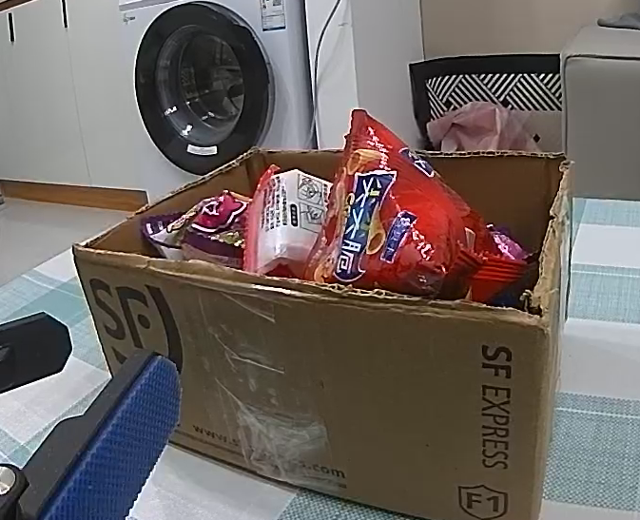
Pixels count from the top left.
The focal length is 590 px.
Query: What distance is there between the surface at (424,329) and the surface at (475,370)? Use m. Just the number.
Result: 0.02
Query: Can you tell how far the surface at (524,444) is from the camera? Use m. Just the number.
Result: 0.17
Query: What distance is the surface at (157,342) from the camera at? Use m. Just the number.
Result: 0.24
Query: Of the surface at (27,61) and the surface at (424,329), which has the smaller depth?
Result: surface at (424,329)
